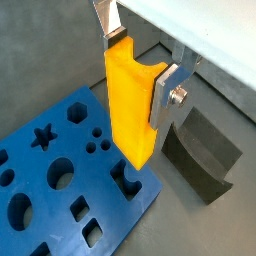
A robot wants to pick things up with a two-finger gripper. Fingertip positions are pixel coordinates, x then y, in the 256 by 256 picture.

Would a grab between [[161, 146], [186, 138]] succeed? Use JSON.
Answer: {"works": true}

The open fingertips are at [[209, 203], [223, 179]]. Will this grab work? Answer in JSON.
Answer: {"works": false, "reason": "off_balance"}

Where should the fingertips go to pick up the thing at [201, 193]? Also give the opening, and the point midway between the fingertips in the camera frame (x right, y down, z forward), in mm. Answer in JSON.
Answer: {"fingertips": [[188, 186], [206, 164]], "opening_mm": 55, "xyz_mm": [134, 63, 287]}

